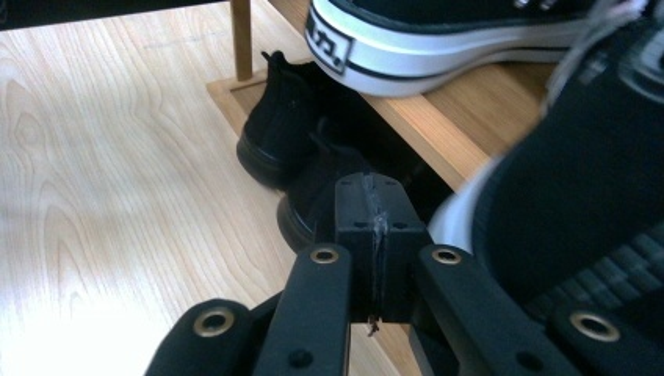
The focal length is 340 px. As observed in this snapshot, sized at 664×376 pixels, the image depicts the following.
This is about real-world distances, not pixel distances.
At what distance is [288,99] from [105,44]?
320 mm

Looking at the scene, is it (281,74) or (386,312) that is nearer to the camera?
(386,312)

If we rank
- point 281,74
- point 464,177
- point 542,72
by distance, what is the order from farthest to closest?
point 281,74
point 542,72
point 464,177

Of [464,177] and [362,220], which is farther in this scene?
[464,177]

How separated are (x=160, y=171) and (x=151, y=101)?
4.06 inches

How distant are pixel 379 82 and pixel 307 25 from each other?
4.1cm

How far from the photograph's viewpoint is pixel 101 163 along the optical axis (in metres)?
0.328

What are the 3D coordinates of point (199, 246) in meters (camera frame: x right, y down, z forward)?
(-0.116, 0.052, 0.298)

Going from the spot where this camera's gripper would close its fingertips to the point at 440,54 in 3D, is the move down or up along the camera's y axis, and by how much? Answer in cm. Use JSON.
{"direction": "up", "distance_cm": 6.3}

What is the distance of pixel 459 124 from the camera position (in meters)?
0.158

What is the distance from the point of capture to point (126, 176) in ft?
1.066

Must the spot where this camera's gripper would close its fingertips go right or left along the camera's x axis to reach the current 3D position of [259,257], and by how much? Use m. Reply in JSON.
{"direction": "left", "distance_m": 0.073}

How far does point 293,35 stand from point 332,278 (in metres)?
0.507

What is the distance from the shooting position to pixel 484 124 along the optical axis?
16.2 centimetres

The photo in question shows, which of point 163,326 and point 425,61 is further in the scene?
point 163,326

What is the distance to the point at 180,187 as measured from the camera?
329 mm

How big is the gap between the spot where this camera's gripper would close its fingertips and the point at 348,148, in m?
0.111

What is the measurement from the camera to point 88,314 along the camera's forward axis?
25.4cm

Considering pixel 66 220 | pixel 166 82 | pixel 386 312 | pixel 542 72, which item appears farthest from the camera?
pixel 166 82

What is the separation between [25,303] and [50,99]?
22.4 centimetres

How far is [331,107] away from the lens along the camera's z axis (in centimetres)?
25.7

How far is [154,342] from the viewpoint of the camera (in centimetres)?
25.1

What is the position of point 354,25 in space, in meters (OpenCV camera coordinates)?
(0.009, -0.064, 0.134)

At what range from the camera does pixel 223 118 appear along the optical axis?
0.389 m

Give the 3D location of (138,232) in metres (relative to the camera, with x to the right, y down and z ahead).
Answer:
(-0.168, 0.039, 0.296)

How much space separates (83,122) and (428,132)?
365 millimetres

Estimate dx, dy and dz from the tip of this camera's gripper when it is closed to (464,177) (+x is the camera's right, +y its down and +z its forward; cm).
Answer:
(4.5, -1.0, 2.5)
